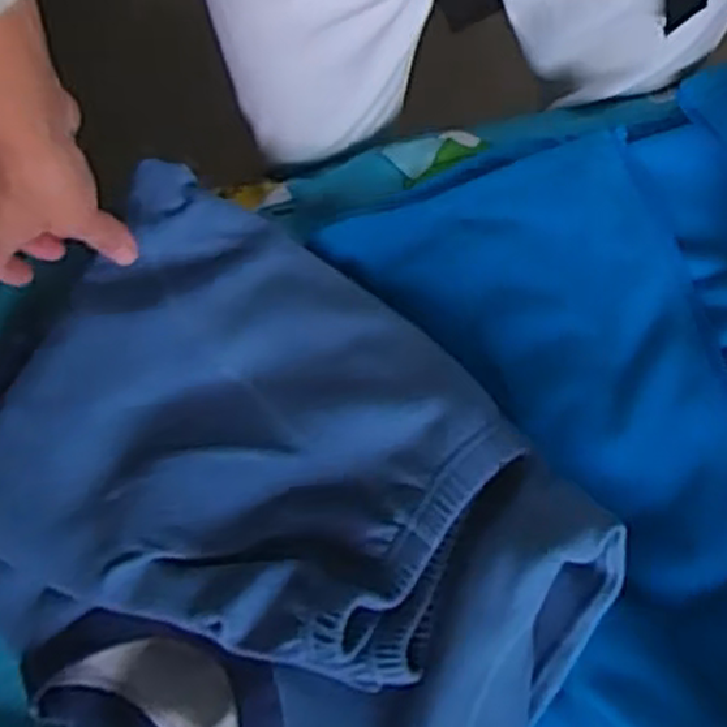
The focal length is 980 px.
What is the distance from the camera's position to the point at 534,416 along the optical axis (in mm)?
617

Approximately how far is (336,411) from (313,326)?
0.054m

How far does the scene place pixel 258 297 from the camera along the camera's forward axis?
0.628 meters

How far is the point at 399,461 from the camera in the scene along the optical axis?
1.901ft

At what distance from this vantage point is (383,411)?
23.23 inches

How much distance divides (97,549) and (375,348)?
192 mm

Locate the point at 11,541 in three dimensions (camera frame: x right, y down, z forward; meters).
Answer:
(-0.199, 0.096, 0.641)

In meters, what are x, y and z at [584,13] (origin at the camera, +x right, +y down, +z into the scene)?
(0.140, -0.224, 0.590)

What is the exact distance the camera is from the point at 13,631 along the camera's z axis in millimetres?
667

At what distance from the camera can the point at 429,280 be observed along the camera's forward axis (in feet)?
2.111

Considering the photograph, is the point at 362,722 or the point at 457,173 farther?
the point at 457,173

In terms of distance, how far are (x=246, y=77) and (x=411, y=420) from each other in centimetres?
24.6

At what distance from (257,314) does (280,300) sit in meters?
0.017

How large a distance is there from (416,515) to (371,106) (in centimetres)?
28.8

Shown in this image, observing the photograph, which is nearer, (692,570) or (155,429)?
(692,570)

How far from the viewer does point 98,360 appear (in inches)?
25.02

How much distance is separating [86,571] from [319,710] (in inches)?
6.11

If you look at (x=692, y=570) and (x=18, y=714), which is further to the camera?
(x=18, y=714)

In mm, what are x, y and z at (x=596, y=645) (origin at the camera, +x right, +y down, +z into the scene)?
(130, 151, 560)

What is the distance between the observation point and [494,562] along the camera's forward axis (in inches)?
21.33

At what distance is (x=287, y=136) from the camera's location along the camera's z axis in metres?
0.679

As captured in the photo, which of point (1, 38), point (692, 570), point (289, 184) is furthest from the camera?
point (289, 184)

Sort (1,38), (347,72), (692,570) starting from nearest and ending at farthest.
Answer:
(1,38) < (692,570) < (347,72)
